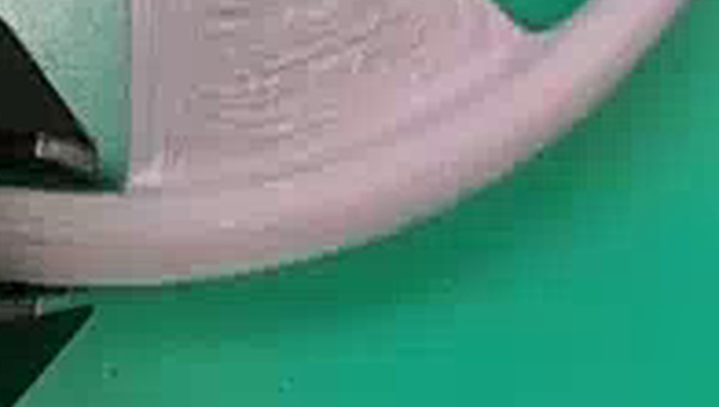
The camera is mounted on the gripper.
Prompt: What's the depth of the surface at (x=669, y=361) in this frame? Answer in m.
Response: around 0.204 meters

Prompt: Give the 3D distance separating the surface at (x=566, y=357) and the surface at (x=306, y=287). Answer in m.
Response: around 0.069 meters

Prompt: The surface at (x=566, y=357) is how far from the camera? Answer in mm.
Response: around 199 millimeters

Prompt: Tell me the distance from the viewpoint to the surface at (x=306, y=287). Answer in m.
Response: around 0.190 meters

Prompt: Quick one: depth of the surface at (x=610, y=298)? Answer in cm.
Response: around 20.2 centimeters

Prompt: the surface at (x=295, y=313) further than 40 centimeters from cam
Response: no

